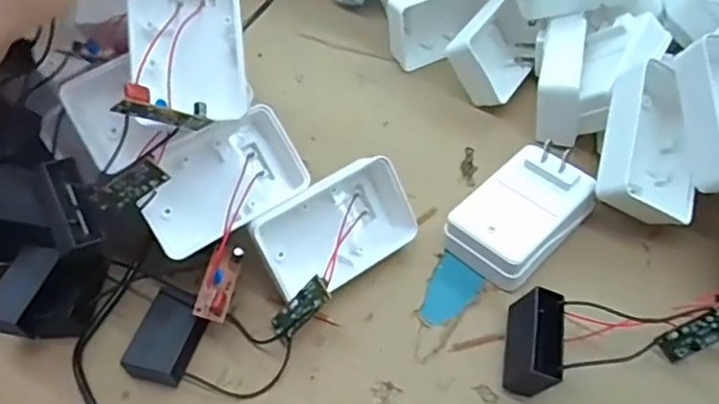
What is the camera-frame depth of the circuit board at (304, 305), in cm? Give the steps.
Edges: (275, 333), (326, 283)
True span across the view ≈ 3.8 cm
Span in pixels = sqrt((326 - 275)^2 + (333 - 283)^2) = 71 px
Focal length ≈ 610 px
Distance = focal length * true span / span in pixels = 610 * 3.8 / 71 = 32.6 cm
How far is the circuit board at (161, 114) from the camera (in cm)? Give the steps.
Edges: (122, 99), (213, 120)
True span across the view ≈ 4.4 cm
Span in pixels = sqrt((213 - 122)^2 + (120 - 99)^2) = 93 px
Distance = focal length * true span / span in pixels = 610 * 4.4 / 93 = 28.9 cm
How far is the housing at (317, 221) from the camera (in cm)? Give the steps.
Edges: (268, 270), (404, 188)
True span across the view ≈ 9.3 cm
Span in pixels = sqrt((404 - 268)^2 + (270 - 188)^2) = 159 px
Distance = focal length * true span / span in pixels = 610 * 9.3 / 159 = 35.7 cm
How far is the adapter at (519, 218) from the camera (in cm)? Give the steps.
Edges: (568, 152), (463, 262)
True span across the view ≈ 9.2 cm
Span in pixels = sqrt((568 - 463)^2 + (262 - 152)^2) = 152 px
Distance = focal length * true span / span in pixels = 610 * 9.2 / 152 = 36.9 cm
